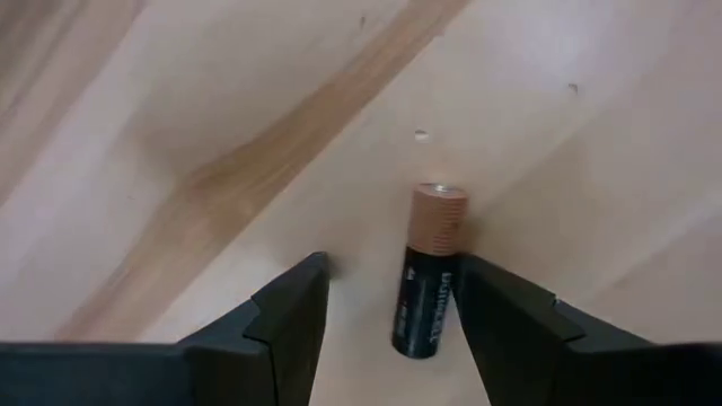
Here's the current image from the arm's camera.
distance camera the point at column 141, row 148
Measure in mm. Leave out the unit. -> 105
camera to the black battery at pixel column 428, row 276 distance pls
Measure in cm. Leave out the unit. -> 9.6
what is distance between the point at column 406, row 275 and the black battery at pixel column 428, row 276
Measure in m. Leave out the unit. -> 0.006
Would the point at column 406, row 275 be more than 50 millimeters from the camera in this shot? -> Yes
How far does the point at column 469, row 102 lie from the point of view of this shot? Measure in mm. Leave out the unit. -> 97
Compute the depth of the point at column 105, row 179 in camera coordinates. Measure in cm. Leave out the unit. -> 10.8
